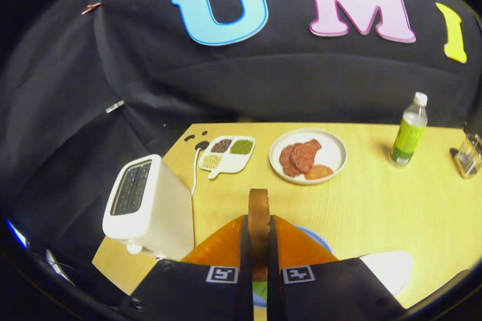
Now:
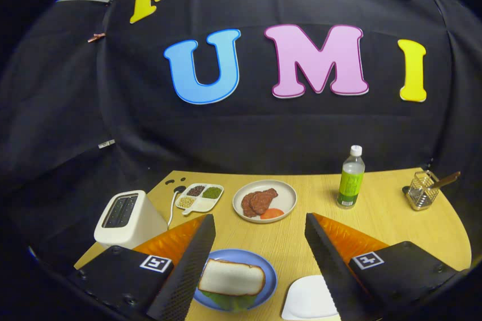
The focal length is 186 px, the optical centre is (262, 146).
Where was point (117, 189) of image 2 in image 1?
[129, 155]
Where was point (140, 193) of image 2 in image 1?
[154, 158]
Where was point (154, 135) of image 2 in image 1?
[167, 88]
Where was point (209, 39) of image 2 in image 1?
out of view
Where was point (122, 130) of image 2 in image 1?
[130, 88]
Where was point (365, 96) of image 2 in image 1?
[412, 45]
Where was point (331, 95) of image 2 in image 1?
[377, 39]
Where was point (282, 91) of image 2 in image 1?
[321, 28]
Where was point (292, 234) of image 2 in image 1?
[345, 199]
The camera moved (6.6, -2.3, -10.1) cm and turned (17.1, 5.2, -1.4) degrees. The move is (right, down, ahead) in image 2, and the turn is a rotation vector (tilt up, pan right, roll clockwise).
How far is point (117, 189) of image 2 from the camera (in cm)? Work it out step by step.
In image 1: (129, 155)
Lens distortion: too large to triangulate
Estimated depth ~ 81.6 cm
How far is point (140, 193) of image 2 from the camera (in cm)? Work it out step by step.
In image 1: (154, 158)
Lens distortion: too large to triangulate
Estimated depth ~ 39.8 cm
